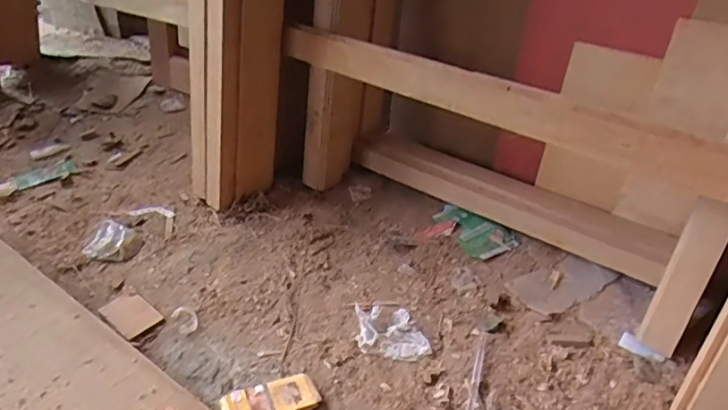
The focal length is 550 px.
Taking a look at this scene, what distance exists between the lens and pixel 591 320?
0.882 metres

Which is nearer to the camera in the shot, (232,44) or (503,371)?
(503,371)

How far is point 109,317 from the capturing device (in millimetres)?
848

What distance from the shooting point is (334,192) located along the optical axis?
3.668 feet

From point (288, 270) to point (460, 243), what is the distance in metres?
0.322

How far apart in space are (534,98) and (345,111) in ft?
1.356

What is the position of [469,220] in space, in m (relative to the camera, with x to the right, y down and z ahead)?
(0.207, 0.031, 1.066)

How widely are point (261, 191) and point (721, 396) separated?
2.633ft

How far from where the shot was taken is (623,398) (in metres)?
0.763

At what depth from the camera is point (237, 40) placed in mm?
912

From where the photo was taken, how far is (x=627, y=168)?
28.71 inches

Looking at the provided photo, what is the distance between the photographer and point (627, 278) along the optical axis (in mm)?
939

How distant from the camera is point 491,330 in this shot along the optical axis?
2.787 ft

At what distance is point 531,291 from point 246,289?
1.563 feet

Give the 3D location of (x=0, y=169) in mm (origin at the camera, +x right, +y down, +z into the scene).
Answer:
(-797, -77, 1196)

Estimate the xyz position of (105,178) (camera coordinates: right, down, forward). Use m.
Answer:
(-0.548, -0.056, 1.153)

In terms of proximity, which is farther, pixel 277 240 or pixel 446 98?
pixel 277 240

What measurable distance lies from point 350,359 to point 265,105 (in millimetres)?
490

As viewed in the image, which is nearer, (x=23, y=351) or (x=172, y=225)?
(x=23, y=351)

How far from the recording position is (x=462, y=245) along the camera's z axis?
101.3 cm

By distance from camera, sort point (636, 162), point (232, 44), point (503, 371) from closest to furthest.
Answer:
point (636, 162) → point (503, 371) → point (232, 44)

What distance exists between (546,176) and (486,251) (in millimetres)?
177

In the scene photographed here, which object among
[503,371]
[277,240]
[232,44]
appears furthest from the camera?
[277,240]
